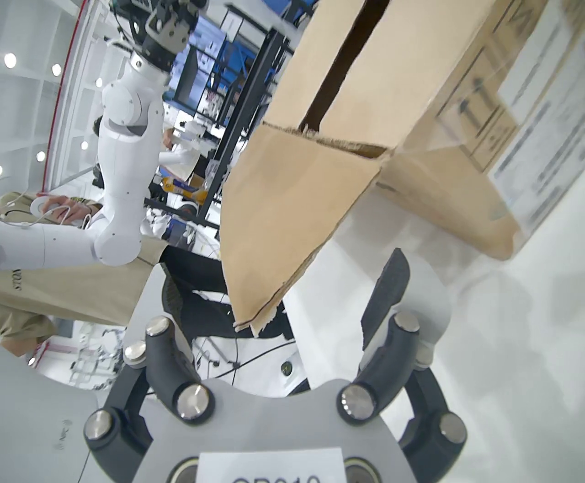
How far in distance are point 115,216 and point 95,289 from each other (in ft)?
1.268

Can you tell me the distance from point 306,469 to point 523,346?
0.199m

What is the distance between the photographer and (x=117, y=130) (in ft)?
1.329

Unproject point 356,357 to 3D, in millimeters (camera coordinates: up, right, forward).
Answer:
(-132, 86, 262)

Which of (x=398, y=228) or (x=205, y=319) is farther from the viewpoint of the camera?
(x=205, y=319)

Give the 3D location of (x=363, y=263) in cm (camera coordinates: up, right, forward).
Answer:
(-2.4, 10.8, 30.1)

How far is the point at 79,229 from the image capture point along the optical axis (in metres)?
0.470

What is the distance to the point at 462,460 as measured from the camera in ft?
0.508

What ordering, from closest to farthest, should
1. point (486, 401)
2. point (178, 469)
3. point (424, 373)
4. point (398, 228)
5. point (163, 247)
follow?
1. point (178, 469)
2. point (424, 373)
3. point (486, 401)
4. point (398, 228)
5. point (163, 247)

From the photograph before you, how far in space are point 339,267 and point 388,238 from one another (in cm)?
8.9

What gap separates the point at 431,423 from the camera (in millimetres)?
65

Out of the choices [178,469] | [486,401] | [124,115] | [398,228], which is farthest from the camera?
[124,115]

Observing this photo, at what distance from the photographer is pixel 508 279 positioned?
167mm

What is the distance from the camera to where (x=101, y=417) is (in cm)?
6.3

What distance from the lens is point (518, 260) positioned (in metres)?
0.165

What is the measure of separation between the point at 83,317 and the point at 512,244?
1044 mm

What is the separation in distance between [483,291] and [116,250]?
0.652 m

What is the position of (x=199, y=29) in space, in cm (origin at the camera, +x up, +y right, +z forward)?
(304.6, -117.3, 281.8)

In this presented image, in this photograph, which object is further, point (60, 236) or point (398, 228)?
point (60, 236)

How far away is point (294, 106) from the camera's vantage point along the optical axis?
0.879 feet

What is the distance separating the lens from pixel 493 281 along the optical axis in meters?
0.176

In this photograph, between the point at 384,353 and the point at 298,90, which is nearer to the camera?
the point at 384,353

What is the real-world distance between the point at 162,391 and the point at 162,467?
0.018 m
